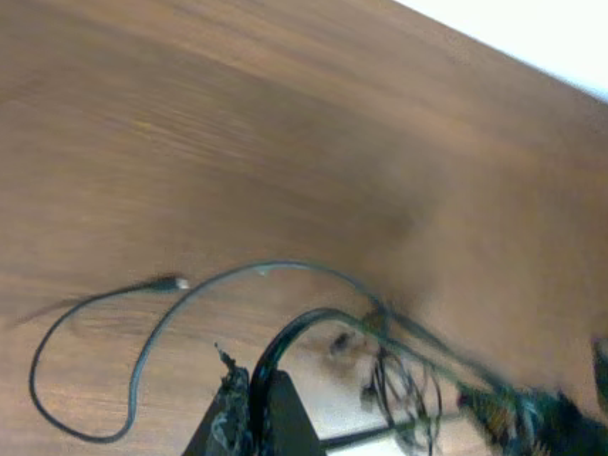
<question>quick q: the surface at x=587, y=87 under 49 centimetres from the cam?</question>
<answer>no</answer>
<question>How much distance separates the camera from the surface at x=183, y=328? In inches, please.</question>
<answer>approx. 16.7 inches</answer>
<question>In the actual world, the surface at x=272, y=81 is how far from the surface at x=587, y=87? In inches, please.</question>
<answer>approx. 18.5 inches</answer>
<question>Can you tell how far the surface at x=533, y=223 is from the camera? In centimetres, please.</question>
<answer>approx. 61.8 centimetres</answer>
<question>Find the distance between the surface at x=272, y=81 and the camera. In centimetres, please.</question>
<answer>approx. 47.7 centimetres</answer>
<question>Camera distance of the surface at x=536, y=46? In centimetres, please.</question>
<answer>approx. 60.1 centimetres</answer>
